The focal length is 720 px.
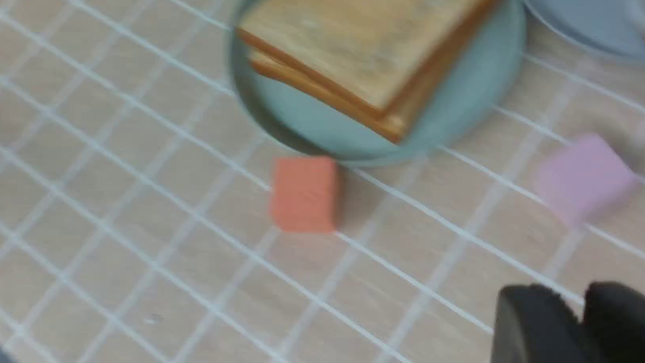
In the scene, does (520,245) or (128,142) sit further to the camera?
(128,142)

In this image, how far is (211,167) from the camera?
0.463m

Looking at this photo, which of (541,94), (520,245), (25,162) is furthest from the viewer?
(25,162)

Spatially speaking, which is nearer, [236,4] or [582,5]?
[582,5]

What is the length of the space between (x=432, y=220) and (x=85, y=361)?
22.2 centimetres

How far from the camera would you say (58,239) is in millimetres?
459

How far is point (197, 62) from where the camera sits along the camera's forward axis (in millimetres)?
496

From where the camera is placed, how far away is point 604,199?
0.385 meters

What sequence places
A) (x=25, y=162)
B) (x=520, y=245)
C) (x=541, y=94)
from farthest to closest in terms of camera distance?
(x=25, y=162) → (x=541, y=94) → (x=520, y=245)

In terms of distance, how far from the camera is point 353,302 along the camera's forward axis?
415 mm

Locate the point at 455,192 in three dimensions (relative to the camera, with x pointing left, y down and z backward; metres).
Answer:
(-0.078, 0.006, -0.432)

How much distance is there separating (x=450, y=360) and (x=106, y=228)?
0.740 ft

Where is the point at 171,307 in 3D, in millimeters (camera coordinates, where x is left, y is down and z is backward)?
(91, 76, -430)

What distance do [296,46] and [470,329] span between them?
19.0 centimetres

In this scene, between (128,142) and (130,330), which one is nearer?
(130,330)

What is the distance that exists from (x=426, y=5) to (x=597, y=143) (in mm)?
125

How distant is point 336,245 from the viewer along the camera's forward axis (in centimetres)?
43.0

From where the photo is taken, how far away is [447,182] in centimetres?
43.5

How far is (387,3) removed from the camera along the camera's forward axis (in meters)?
0.437

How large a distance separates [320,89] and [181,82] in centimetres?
10.5

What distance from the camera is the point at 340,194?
1.429 feet

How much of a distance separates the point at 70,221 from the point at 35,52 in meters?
0.143

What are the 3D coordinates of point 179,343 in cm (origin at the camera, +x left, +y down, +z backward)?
(8.4, 9.5, -42.1)
